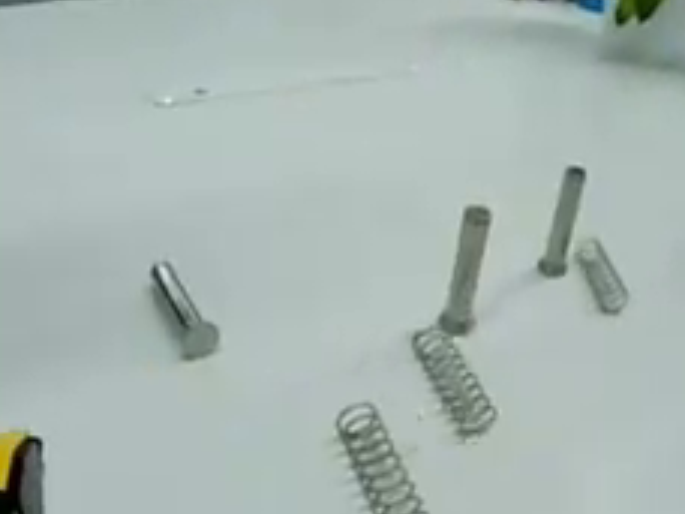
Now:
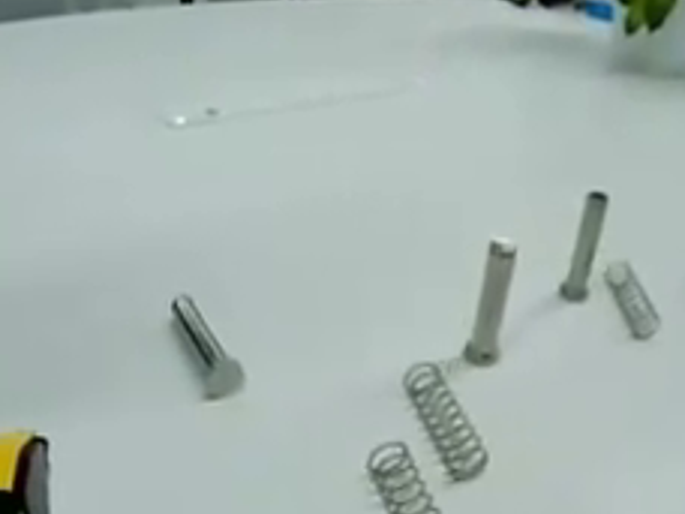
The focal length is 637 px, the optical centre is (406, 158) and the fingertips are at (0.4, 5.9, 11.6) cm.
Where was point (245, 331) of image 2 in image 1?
[222, 298]
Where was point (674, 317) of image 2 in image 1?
[644, 292]
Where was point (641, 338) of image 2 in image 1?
[609, 311]
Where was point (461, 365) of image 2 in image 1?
[441, 333]
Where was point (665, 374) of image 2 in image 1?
[641, 351]
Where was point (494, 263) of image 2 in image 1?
[469, 231]
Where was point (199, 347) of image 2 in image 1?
[177, 311]
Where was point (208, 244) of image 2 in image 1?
[192, 220]
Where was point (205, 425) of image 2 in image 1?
[183, 388]
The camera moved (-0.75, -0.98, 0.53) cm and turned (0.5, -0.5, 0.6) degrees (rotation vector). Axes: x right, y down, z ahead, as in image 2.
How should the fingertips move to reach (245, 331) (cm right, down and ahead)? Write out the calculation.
In image 1: (222, 298)
Lens distortion: small
With the camera's turn undone = (222, 298) rotated by (-0.5, 0.5, -0.6) degrees = (229, 305)
Disparity in y = 305 - 331 = -26 px
Pixels from centre = 305 - 158 = 147 px
Depth = (focal length × move down - pixels from centre × move ahead) / disparity = (637 × (-0.98) - 147 × 0.53) / (-26) = (-624.26 - 77.91) / (-26) = -702.17 / (-26) = 27.0 cm
Right of the camera ≈ -7.2 cm
Down from the camera ≈ 7.7 cm
From the fingertips = (right, down, depth) - fingertips = (-7.2, 7.7, 27.0) - (0.4, 5.9, 11.6) = (-7.6, 1.8, 15.4) cm
Between the fingers? no
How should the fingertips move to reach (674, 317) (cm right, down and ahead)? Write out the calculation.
In image 1: (644, 292)
Lens distortion: too large to triangulate
Estimated depth ≈ 31.3 cm
Right of the camera ≈ 14.4 cm
Down from the camera ≈ 8.5 cm
From the fingertips = (right, down, depth) - fingertips = (14.4, 8.5, 31.3) - (0.4, 5.9, 11.6) = (14.0, 2.6, 19.7) cm
Between the fingers? no
